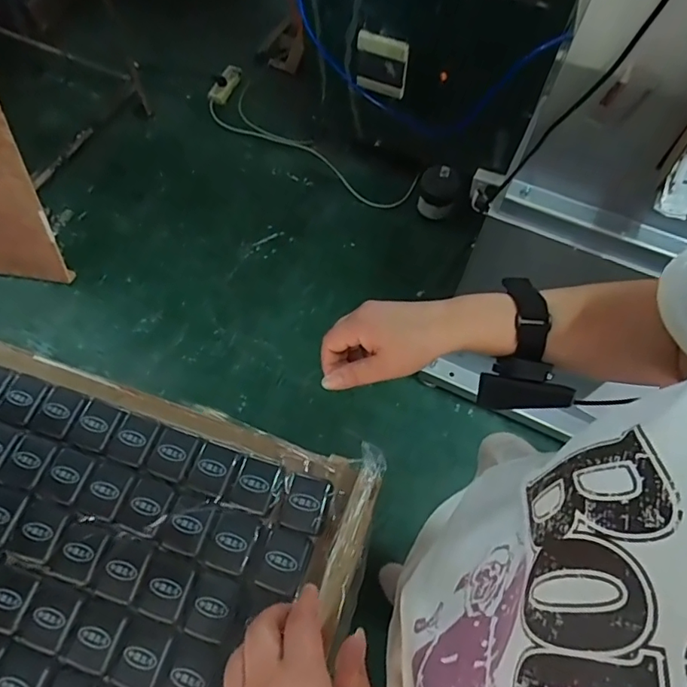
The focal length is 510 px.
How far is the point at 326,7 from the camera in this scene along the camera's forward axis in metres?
1.24

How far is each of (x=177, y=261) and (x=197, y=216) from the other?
0.520 feet

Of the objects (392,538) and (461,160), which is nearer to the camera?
(392,538)

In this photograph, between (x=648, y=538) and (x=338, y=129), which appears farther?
(x=338, y=129)

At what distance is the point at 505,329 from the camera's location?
40.6 centimetres

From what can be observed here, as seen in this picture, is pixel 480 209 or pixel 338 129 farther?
pixel 338 129

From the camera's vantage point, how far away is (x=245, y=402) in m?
1.33

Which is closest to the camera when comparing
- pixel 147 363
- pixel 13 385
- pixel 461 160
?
pixel 13 385

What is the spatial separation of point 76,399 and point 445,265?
1.21 meters

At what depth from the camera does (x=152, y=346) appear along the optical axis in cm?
139.6

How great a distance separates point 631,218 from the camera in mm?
790

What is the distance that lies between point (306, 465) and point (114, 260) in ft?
4.31

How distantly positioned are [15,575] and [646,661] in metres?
0.42

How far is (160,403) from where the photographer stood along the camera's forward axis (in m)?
0.47

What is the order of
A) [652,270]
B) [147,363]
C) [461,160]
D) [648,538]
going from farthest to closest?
[461,160], [147,363], [652,270], [648,538]

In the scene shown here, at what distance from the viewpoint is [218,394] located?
4.425ft

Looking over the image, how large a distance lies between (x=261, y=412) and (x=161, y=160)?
0.92m

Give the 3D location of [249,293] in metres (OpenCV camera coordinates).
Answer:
(-0.274, -0.147, 1.490)

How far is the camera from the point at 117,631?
379 mm

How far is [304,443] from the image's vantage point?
1.27 meters

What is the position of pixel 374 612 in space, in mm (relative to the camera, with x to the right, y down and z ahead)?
(65, 581, 1124)

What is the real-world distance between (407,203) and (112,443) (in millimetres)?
1267

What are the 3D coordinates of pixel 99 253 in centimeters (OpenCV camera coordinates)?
(-72.8, -26.9, 151.5)
